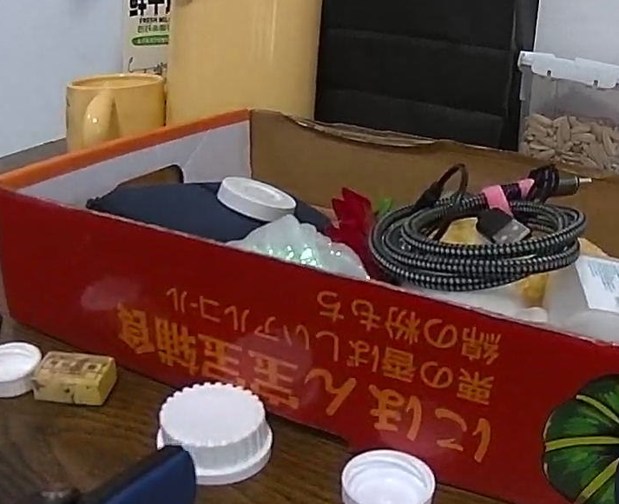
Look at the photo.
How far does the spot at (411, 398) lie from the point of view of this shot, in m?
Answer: 0.201
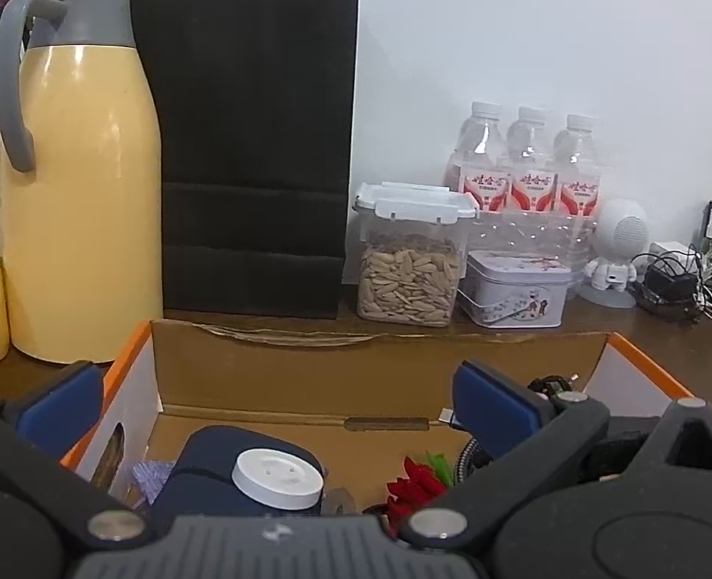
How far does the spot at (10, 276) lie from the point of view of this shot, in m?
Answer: 0.375
